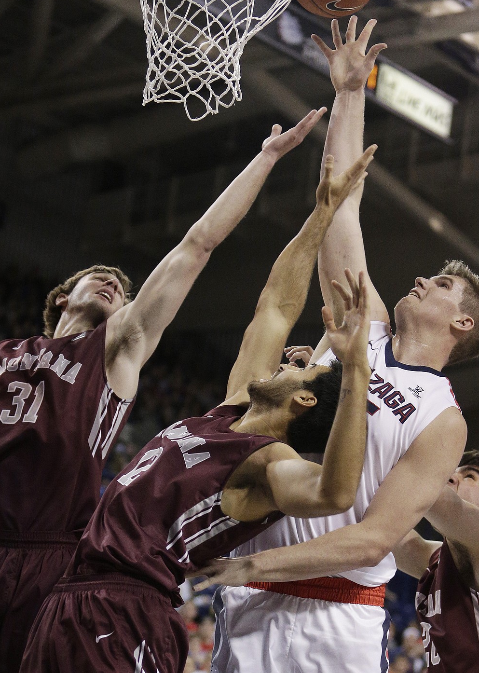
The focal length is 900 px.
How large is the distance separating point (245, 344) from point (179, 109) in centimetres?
1278

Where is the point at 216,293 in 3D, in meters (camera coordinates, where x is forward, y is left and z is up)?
(19.59, 0.50, 0.94)

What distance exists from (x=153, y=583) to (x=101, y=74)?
43.0 ft

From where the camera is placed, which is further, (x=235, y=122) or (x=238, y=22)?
(x=235, y=122)

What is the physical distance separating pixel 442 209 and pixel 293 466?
1399cm

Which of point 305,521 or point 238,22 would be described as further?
point 238,22

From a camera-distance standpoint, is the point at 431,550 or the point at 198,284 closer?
the point at 431,550

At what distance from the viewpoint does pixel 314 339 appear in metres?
17.8

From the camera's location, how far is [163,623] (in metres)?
2.68

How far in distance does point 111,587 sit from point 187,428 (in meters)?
0.61

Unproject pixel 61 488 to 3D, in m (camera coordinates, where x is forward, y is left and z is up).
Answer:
(3.48, 0.69, -0.59)

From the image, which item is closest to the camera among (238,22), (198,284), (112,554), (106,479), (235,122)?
(112,554)

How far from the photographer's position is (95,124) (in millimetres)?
17667

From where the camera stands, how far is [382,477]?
3.21 m

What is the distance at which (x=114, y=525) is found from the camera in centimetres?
274

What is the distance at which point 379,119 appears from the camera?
1570 centimetres

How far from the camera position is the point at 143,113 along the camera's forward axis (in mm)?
16746

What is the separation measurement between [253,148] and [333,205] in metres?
14.0

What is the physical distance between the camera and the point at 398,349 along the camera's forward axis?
362 cm

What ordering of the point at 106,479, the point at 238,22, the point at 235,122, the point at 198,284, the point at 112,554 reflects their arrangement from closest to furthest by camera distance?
the point at 112,554
the point at 238,22
the point at 106,479
the point at 235,122
the point at 198,284

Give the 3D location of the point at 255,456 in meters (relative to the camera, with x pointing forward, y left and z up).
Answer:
(2.84, -0.05, -0.38)

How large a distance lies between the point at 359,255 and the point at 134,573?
179cm

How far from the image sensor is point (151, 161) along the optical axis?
1925 centimetres
